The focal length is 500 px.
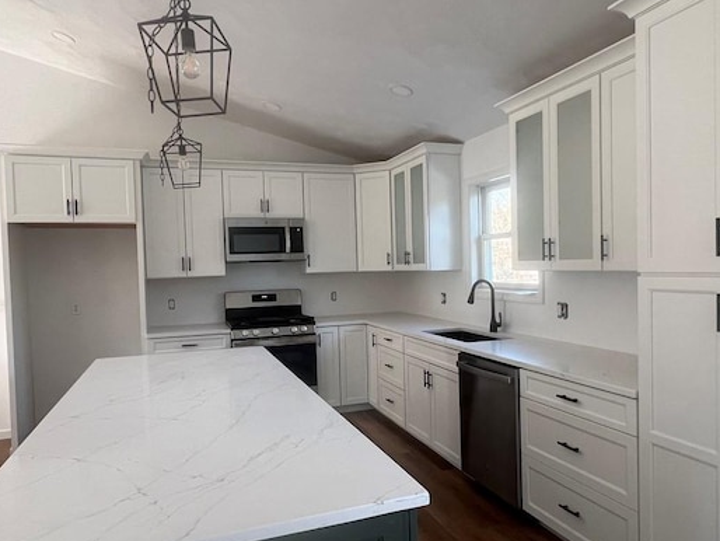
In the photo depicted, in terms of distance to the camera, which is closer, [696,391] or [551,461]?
[696,391]

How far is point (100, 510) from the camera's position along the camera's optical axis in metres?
1.04

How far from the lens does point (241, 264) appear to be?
4.94 m

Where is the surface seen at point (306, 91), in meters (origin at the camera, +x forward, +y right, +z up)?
(3.87, -0.41, 1.36)

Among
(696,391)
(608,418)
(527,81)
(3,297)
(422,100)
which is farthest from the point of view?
(3,297)

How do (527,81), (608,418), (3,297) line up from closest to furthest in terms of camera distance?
1. (608,418)
2. (527,81)
3. (3,297)

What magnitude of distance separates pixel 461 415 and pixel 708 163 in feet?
6.54

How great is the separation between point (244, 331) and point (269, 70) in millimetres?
2103

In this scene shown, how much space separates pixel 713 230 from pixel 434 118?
2.47 meters

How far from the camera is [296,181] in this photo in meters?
4.79

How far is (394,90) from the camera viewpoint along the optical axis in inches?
138

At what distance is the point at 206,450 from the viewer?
1.35m

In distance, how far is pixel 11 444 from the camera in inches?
164

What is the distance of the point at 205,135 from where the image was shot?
4931 millimetres

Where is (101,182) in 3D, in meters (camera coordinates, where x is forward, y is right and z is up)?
(4.09, -2.06, 0.70)

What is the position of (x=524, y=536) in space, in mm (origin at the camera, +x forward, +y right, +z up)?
(2538, 850, -1369)

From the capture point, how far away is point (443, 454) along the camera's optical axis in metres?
3.47

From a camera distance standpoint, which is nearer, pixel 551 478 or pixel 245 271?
pixel 551 478

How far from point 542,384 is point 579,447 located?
327 mm

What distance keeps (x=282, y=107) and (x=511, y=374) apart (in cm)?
295

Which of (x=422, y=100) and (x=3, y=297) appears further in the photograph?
(x=3, y=297)

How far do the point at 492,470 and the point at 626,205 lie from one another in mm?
1620

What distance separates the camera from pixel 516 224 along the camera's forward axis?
119 inches
